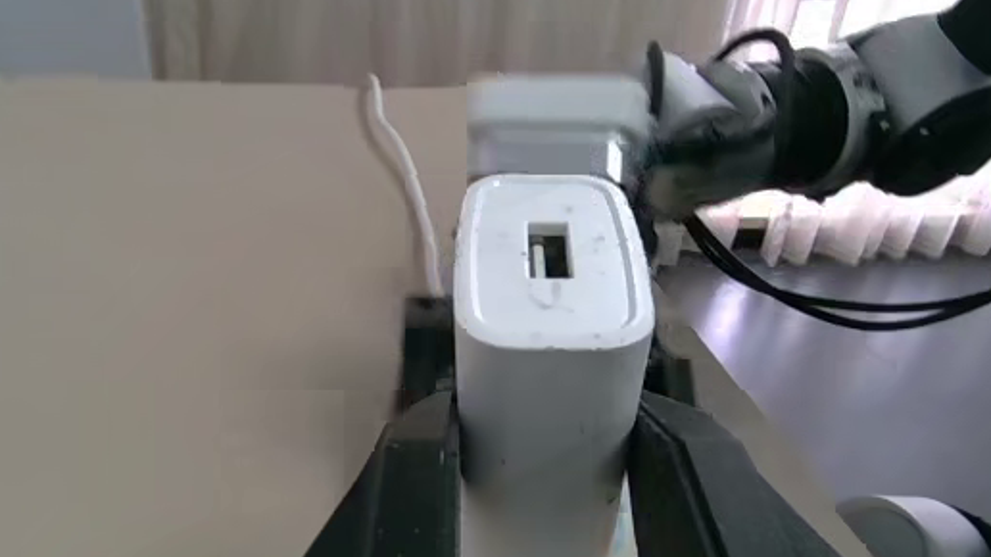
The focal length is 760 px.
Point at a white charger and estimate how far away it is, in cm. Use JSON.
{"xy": [554, 306], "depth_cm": 8.7}
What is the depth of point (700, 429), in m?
0.09
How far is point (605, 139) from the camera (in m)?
0.17
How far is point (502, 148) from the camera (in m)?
0.17
